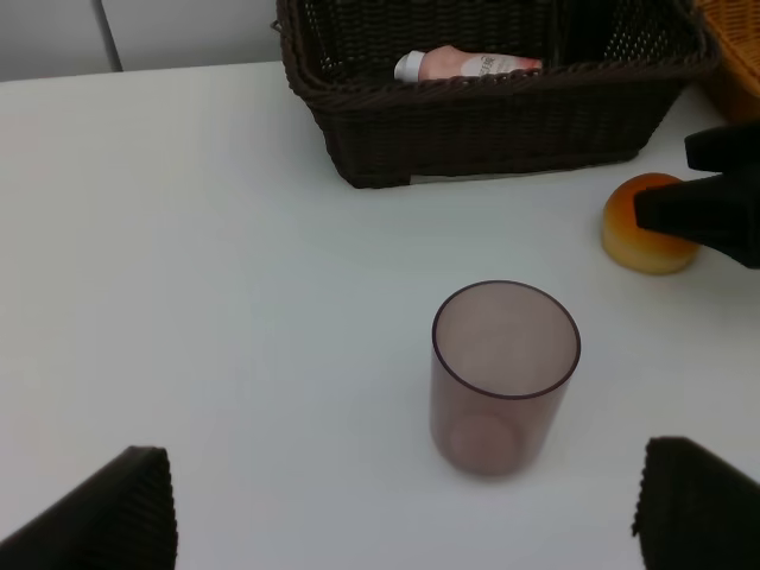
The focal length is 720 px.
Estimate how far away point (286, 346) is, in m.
0.447
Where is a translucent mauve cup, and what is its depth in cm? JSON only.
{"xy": [505, 339], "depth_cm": 38.2}
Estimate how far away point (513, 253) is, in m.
0.498
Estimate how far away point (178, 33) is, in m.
0.650
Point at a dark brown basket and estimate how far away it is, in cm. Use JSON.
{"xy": [591, 112], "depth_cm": 49.3}
